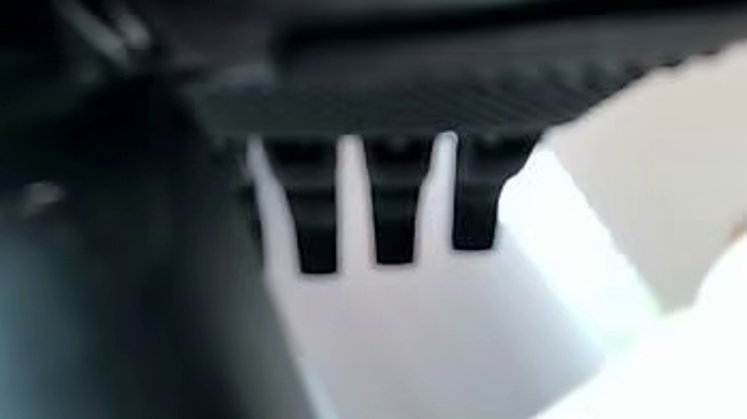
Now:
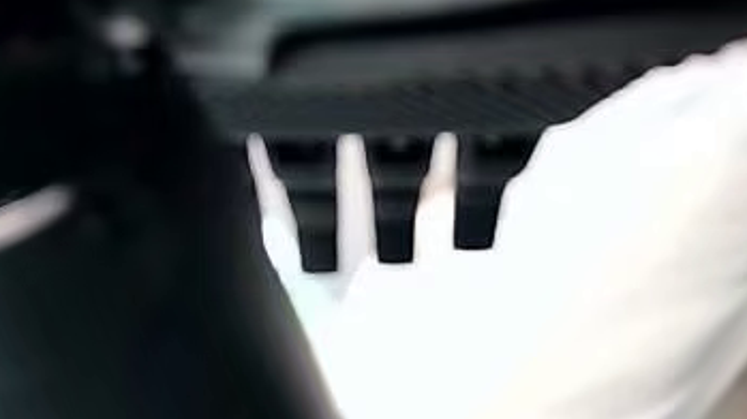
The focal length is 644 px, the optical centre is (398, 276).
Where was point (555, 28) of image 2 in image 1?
on the gripper
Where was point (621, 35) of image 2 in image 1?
on the gripper
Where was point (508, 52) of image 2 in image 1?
on the gripper
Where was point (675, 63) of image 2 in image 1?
on the gripper
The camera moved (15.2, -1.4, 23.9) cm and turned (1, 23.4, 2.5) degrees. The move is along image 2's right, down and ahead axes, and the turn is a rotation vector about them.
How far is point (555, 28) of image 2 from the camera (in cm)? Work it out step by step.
Same point in image 1: it moves with the camera, so can't triangulate
Depth by eye ≈ 6.6 cm
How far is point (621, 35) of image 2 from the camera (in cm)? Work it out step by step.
Same point in image 1: it moves with the camera, so can't triangulate
Depth by eye ≈ 6.8 cm
